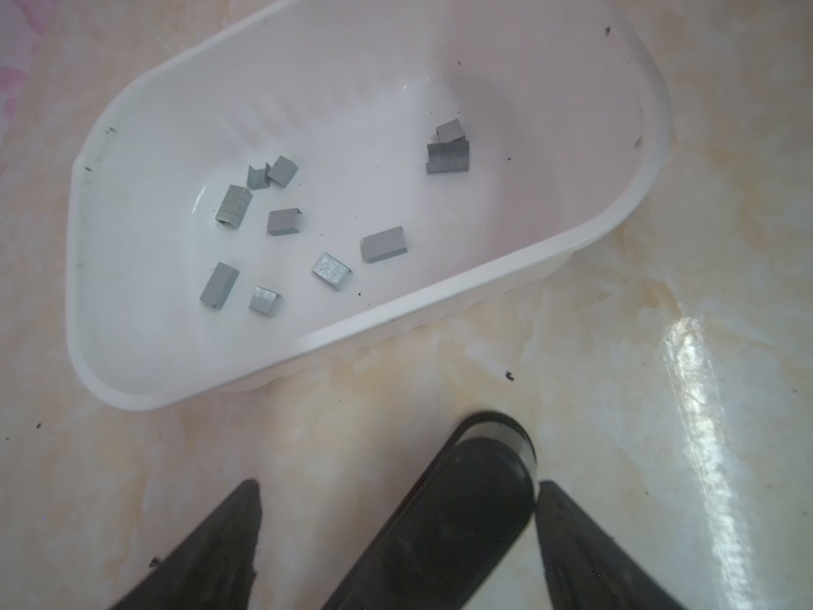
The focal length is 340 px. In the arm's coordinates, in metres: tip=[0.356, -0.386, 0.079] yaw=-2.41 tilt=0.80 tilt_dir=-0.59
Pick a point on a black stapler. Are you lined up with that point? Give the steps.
Black stapler: at (452, 527)
Where the gripper would land, going straight down: (401, 493)
Offset right in the picture ~ 0.015 m
Offset up in the picture ~ -0.007 m
Picture right, in the arm's axes = (cos(yaw), sin(yaw)) = (cos(-2.41), sin(-2.41)) = (-0.744, -0.668)
Picture up, in the arm's axes = (-sin(yaw), cos(yaw)) = (0.668, -0.744)
Move = offset right * picture right + offset up * picture up = 0.015 * (-0.744, -0.668) + (-0.007) * (0.668, -0.744) = (-0.016, -0.005) m
Target = tip + move = (0.356, -0.386) + (-0.016, -0.005) = (0.340, -0.391) m
Distance to move = sqrt((-0.016)**2 + (-0.005)**2) = 0.017 m
Lined up (within 0.02 m)? 0.017 < 0.02, so yes
